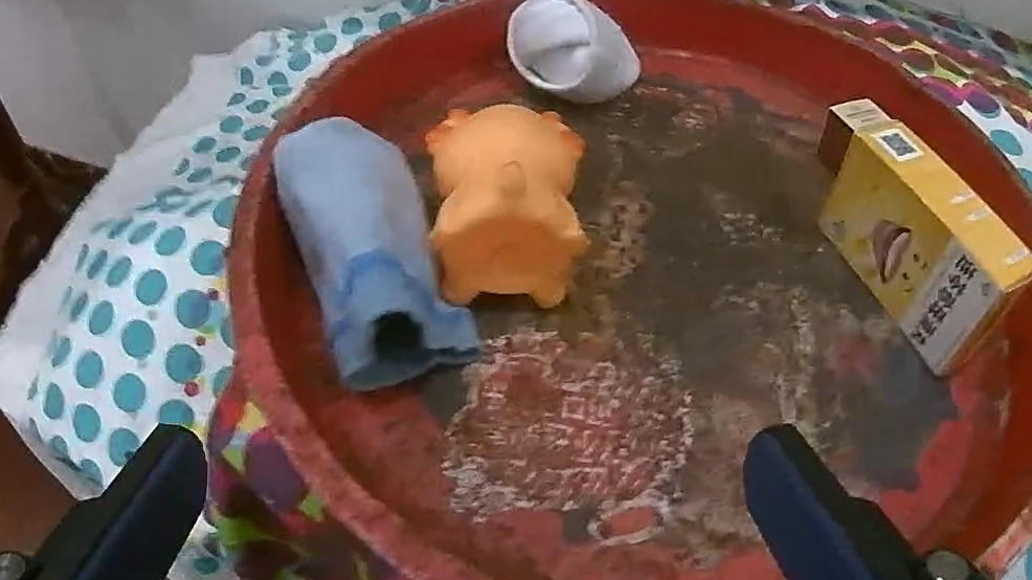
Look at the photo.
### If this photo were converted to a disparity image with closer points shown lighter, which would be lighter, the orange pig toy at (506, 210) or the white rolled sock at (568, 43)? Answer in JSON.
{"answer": "the orange pig toy"}

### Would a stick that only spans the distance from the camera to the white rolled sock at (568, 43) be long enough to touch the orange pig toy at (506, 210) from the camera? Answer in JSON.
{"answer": "yes"}

